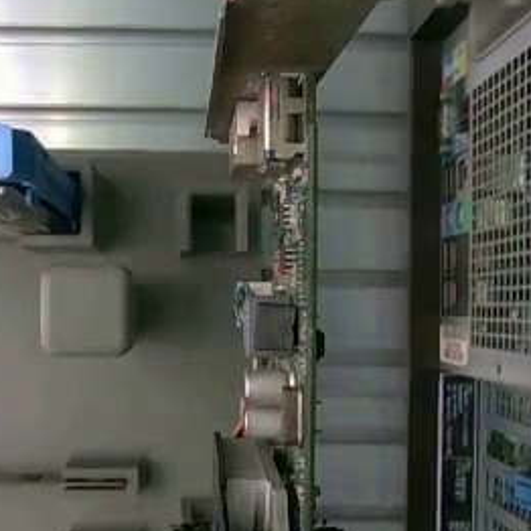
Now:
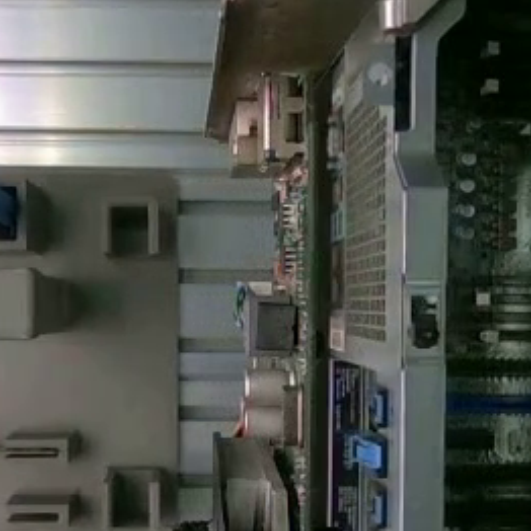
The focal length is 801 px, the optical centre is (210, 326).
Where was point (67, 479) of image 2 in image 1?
[133, 512]
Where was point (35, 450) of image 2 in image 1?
[99, 482]
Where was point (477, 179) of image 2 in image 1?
out of view
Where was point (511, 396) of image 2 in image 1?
out of view
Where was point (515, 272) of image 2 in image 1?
out of view
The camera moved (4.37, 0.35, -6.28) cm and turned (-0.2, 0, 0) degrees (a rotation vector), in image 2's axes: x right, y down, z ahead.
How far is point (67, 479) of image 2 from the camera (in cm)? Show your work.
In image 1: (133, 512)
Lens distortion: small
With the camera's turn undone = (133, 512) rotated by (0.2, 0, 0) degrees = (133, 509)
Disparity in x = 133 - 67 = 66 px
Pixels from centre = 133 - 210 = -77 px
Depth = (focal length · move right - pixels from centre · move ahead) / disparity = (801 · 4.37 - (-77) · (-6.28)) / 66 = (3500.37 - 483.56) / 66 = 3016.81 / 66 = 45.7 cm
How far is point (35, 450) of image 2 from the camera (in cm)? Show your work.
In image 1: (99, 482)
Lens distortion: small
With the camera's turn undone = (99, 482) rotated by (0.2, 0, 0) degrees = (99, 479)
Disparity in x = 99 - 35 = 64 px
Pixels from centre = 99 - 210 = -111 px
Depth = (focal length · move right - pixels from centre · move ahead) / disparity = (801 · 4.37 - (-111) · (-6.28)) / 64 = (3500.37 - 697.08) / 64 = 2803.29 / 64 = 43.8 cm
